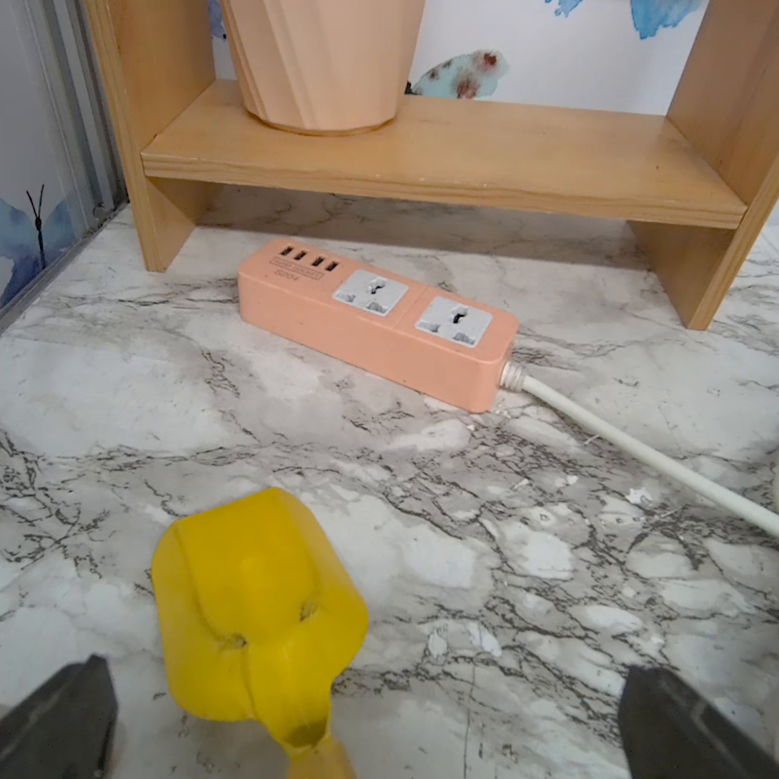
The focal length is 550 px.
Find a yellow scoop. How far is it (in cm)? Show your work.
Pixel: (260, 604)
Edges: (173, 698), (338, 673)
Apparent size = √((338 − 173)² + (698 − 673)²) = 167 px
Physical size ≈ 5.0 cm
Distance = focal length × physical size ÷ apparent size = 550 × 5.0 ÷ 167 = 16.5 cm
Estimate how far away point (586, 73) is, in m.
0.432
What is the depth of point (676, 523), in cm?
24.6
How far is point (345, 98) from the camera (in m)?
0.327
